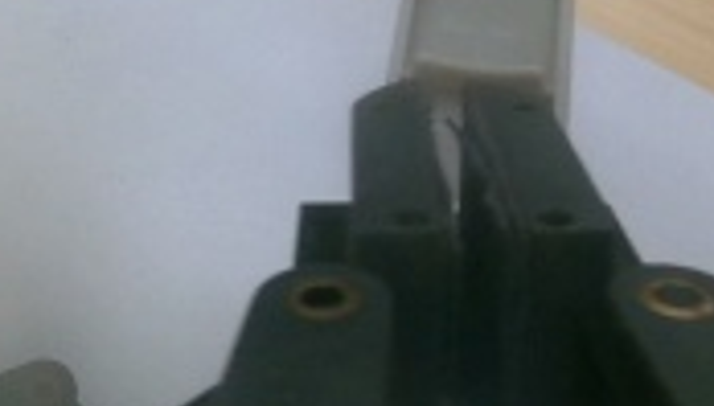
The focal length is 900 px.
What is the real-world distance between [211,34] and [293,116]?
0.05 m

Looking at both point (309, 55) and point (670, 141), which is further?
point (309, 55)

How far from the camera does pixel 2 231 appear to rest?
0.26m

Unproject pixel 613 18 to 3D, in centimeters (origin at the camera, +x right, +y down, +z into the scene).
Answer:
(10.4, -7.5, 35.4)

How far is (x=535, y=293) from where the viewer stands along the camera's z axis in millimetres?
79

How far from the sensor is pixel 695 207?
0.27 meters

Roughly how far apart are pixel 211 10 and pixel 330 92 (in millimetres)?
64

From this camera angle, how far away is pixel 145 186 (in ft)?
0.90

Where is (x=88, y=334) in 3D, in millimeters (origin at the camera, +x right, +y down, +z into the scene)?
(-71, 34, 241)

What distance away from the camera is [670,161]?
279 mm

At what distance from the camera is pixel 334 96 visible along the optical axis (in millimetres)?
297

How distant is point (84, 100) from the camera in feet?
0.97

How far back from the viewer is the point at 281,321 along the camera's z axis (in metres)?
0.07

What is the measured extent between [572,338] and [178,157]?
0.705ft

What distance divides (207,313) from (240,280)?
0.043 ft

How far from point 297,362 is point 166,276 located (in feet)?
0.64

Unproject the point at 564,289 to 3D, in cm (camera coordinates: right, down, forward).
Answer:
(1.8, 0.7, 7.9)

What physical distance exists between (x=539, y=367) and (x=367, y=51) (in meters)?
0.24

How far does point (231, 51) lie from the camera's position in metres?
0.31
